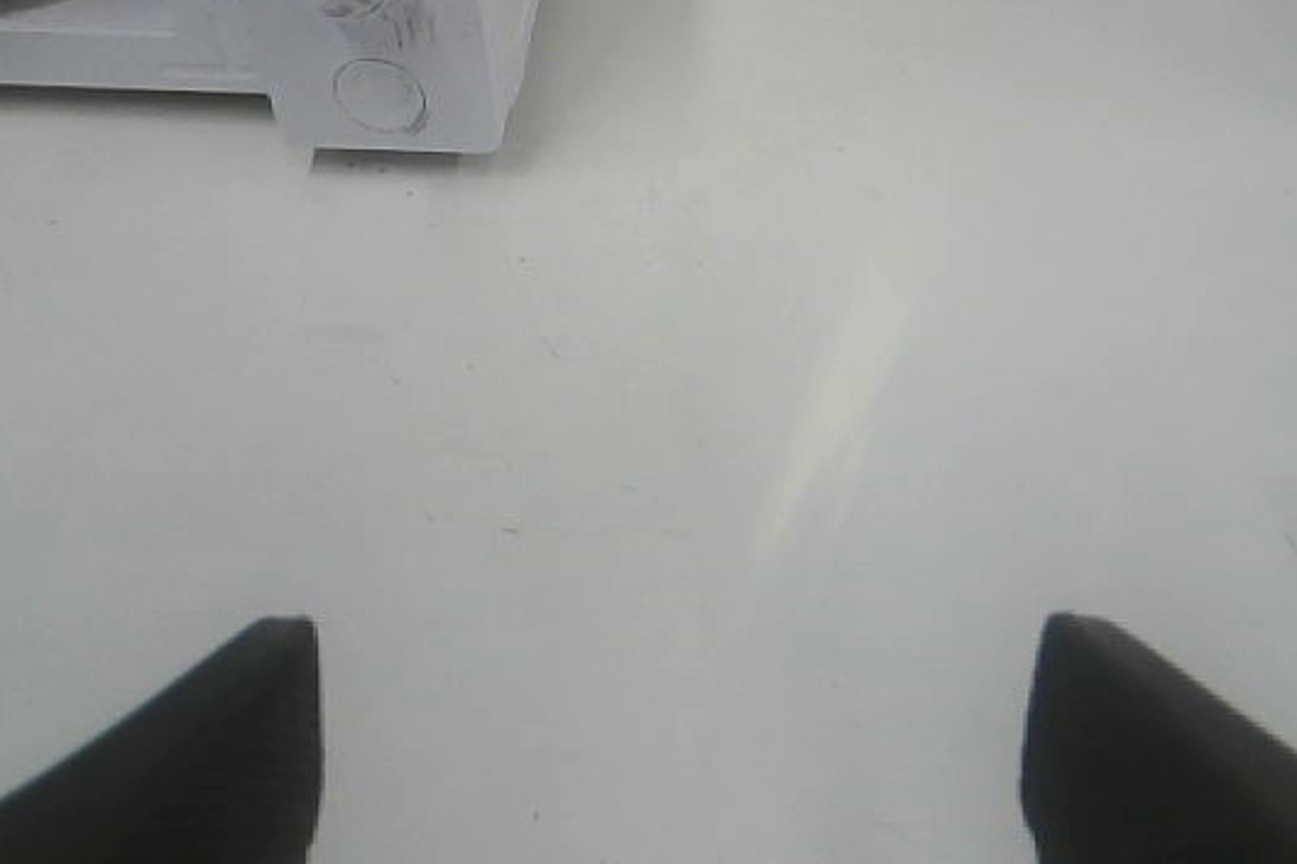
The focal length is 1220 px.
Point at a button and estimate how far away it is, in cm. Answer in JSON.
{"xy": [380, 96], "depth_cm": 49.5}
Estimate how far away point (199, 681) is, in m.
0.10
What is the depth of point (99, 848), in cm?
7.6
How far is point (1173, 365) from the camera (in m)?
0.46
